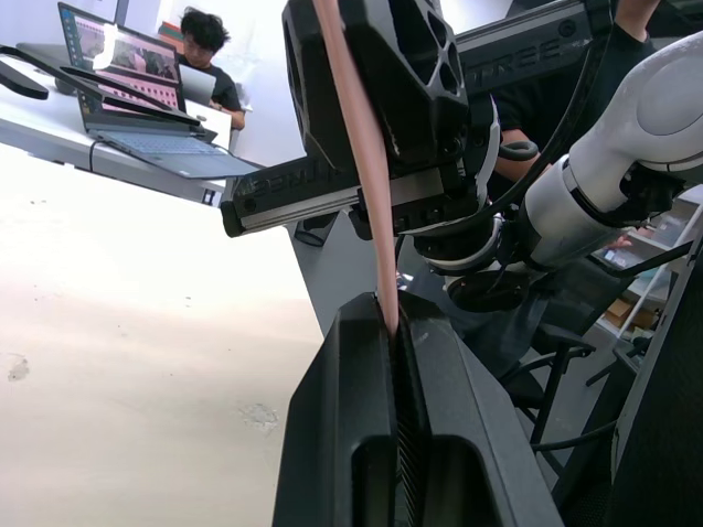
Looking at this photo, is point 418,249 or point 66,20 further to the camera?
point 66,20

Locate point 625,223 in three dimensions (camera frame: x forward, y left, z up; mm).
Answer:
(255, -164, 24)

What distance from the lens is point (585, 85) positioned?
0.16 meters

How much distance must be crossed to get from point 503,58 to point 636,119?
0.476 feet

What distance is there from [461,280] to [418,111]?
255 mm

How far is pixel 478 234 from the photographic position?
10.86 inches

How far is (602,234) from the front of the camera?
0.882 ft

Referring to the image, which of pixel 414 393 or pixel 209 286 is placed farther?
pixel 209 286

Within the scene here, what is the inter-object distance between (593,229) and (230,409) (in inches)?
10.23

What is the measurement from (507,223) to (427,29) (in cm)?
25.6

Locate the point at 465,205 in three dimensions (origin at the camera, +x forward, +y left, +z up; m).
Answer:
(0.154, -0.041, 0.021)

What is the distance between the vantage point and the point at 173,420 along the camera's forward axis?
0.833 feet

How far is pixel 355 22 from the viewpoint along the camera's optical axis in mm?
67

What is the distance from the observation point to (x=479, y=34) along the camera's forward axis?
0.13 m

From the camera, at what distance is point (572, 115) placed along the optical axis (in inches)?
7.70

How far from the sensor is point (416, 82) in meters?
0.08

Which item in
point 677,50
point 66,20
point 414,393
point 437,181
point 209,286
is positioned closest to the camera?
point 414,393

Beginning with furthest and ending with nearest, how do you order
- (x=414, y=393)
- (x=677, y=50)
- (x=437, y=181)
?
(x=677, y=50) > (x=437, y=181) > (x=414, y=393)

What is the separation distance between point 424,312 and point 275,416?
0.788ft

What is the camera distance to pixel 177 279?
40.0cm

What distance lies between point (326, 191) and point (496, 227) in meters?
0.18

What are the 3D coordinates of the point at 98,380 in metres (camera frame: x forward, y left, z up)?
(0.258, 0.153, -0.071)
